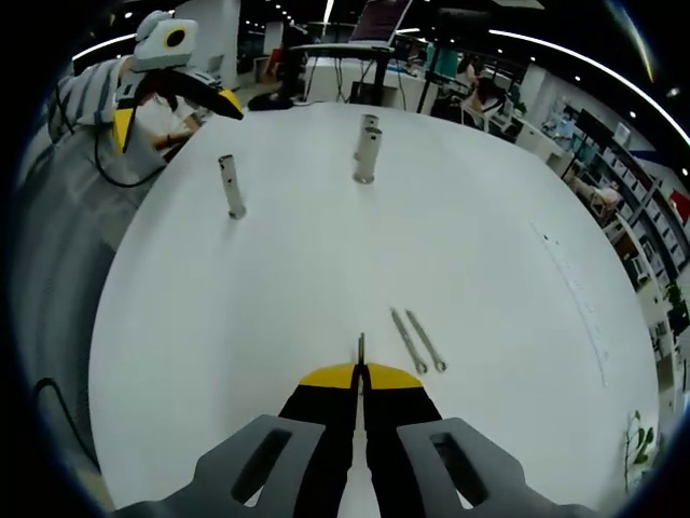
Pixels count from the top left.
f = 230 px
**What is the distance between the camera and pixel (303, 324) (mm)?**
150 mm

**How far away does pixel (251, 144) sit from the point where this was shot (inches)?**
11.6 in

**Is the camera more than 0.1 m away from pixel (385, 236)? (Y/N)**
Y

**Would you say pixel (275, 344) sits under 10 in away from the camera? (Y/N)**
Y

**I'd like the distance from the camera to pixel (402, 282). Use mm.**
183 mm

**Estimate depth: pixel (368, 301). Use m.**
0.168 m

